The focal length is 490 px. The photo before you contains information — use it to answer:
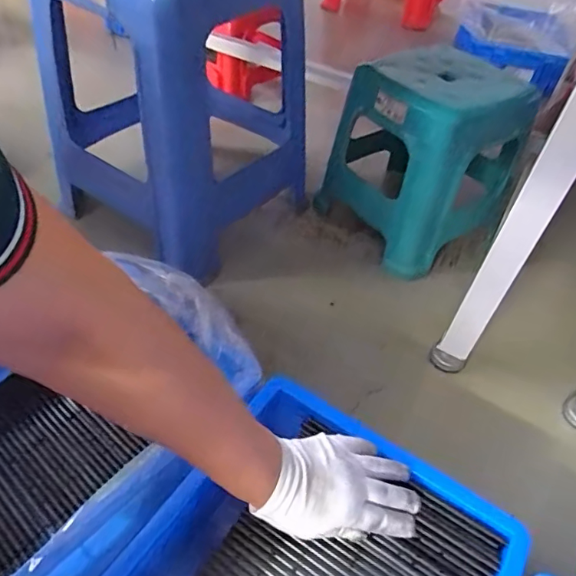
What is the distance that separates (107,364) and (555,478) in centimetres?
61.3

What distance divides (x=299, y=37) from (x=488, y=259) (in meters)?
0.445

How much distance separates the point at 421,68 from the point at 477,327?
0.429 m

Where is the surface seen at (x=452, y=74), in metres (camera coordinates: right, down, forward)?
(0.255, -0.330, 0.779)

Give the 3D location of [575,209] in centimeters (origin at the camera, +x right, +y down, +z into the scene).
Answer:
(55.5, -14.9, 95.8)

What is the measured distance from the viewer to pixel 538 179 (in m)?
0.492

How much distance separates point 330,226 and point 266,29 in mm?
669

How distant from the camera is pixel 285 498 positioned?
1.332 feet

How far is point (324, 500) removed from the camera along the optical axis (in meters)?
0.417

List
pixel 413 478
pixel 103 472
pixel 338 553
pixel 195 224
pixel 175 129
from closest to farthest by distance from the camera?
pixel 338 553
pixel 413 478
pixel 103 472
pixel 175 129
pixel 195 224

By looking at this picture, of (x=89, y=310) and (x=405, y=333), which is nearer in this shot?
(x=89, y=310)

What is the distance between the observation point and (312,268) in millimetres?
826

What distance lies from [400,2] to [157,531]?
5.799 ft

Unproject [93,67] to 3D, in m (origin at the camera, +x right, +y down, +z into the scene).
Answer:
(-0.473, -0.534, 1.206)

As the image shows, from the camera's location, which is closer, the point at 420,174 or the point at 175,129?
the point at 175,129

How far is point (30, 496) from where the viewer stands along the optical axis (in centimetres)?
54.7

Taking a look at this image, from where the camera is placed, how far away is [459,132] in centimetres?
72.9

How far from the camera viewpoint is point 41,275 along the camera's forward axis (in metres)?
0.251

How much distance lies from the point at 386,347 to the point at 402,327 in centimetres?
3.9

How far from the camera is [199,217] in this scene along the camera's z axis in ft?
2.423

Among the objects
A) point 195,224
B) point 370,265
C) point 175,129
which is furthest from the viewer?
point 370,265

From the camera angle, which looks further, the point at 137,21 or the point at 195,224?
the point at 195,224

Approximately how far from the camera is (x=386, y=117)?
777 millimetres
